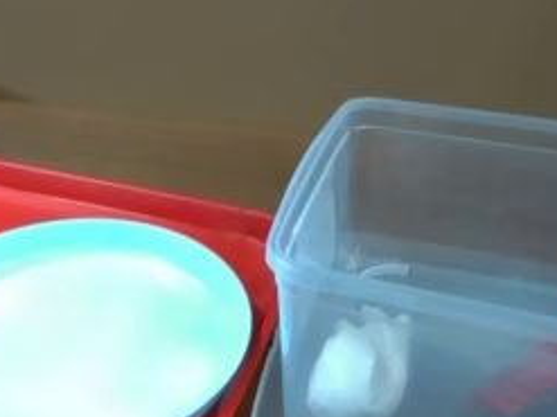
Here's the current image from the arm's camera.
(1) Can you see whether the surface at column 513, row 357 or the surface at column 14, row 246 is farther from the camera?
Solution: The surface at column 14, row 246
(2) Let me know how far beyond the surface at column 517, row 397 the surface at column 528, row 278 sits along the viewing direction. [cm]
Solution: 17 centimeters
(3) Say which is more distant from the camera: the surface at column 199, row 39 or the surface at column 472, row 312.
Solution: The surface at column 199, row 39
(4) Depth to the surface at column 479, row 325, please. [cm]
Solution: 26 centimeters
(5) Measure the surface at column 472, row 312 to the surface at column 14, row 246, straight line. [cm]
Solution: 29 centimeters
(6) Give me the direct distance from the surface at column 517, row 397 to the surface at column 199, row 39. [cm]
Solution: 43 centimeters
